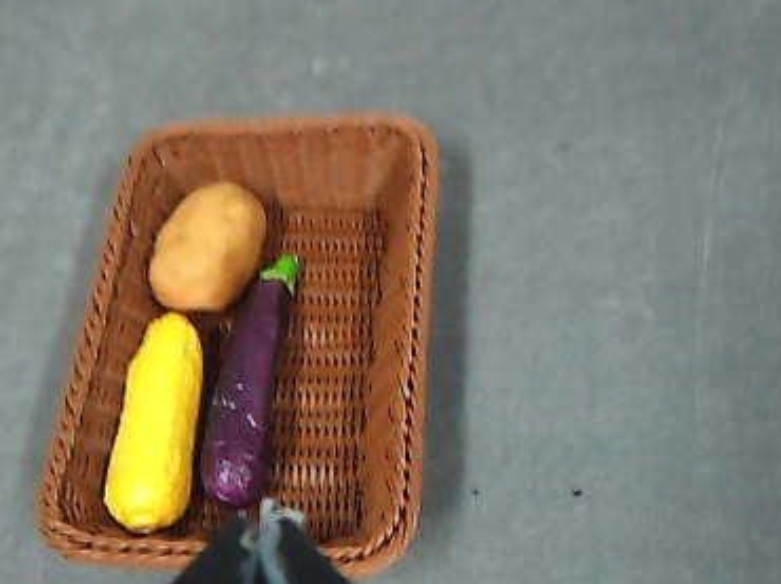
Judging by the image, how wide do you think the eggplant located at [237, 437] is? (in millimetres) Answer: roughly 31mm
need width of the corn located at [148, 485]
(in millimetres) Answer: Something like 40mm.
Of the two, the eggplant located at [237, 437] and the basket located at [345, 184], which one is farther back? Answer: The basket is the farther one.
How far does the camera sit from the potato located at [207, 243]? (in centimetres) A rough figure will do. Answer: Roughly 54cm.
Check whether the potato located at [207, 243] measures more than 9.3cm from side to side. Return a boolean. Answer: False
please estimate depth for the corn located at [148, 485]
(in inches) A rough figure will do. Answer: The corn located at [148, 485] sits about 19in away.
